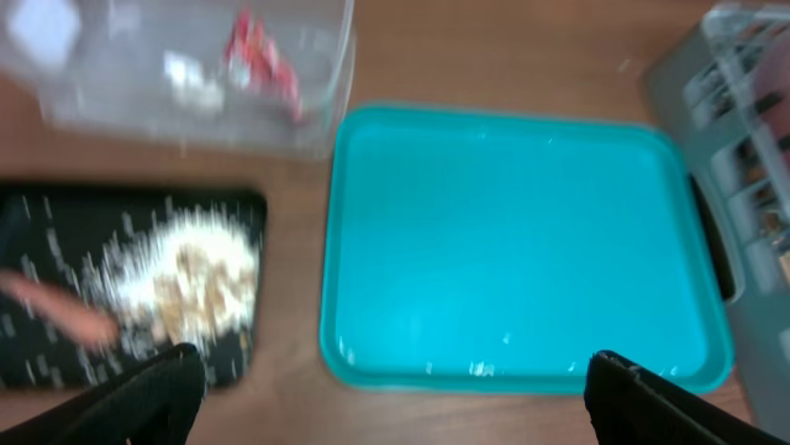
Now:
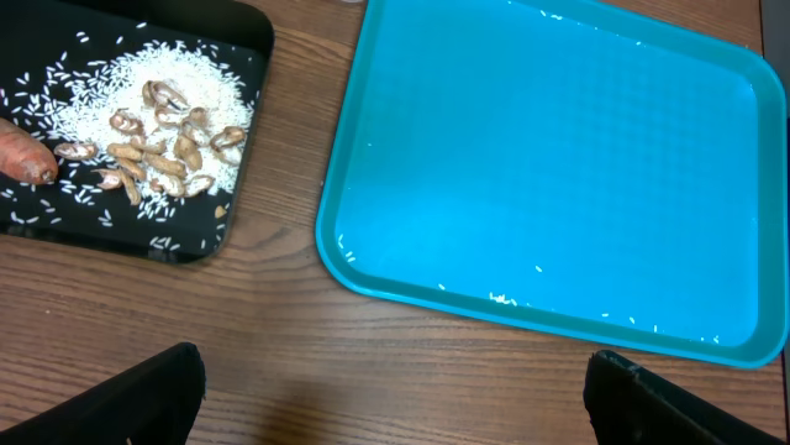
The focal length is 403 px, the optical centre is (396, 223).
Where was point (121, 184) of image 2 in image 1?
[167, 337]
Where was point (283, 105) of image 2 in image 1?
[280, 247]
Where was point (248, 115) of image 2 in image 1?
[256, 262]
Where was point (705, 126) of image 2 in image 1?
[620, 193]
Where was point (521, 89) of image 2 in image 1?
[464, 197]
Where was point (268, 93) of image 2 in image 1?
[269, 241]
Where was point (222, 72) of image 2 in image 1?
[232, 233]
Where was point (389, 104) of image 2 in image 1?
[363, 231]
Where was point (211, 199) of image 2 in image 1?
[236, 334]
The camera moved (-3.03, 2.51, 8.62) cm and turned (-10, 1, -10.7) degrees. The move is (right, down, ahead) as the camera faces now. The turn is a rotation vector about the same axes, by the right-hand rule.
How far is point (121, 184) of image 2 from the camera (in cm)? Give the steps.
Match in image 1: (167, 337)
Lens distortion: small
Without the rotation = (167, 337) rotated by (10, -1, 10.7) degrees = (153, 221)
Disparity in y = 221 - 184 = 37 px
Pixels from centre = 221 - 223 = -2 px
Depth = (focal length * move down - pixels from centre * move ahead) / disparity = (403 * 2.51 - (-2) * 8.62) / 37 = (1011.53 - (-17.24)) / 37 = 1028.77 / 37 = 27.8 cm
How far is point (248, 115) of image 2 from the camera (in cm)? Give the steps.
Match in image 1: (256, 262)
Lens distortion: small
Without the rotation = (256, 262) rotated by (10, -1, 10.7) degrees = (249, 164)
Disparity in y = 164 - 115 = 49 px
Pixels from centre = 164 - 223 = -59 px
Depth = (focal length * move down - pixels from centre * move ahead) / disparity = (403 * 2.51 - (-59) * 8.62) / 49 = (1011.53 - (-508.58)) / 49 = 1520.11 / 49 = 31.0 cm
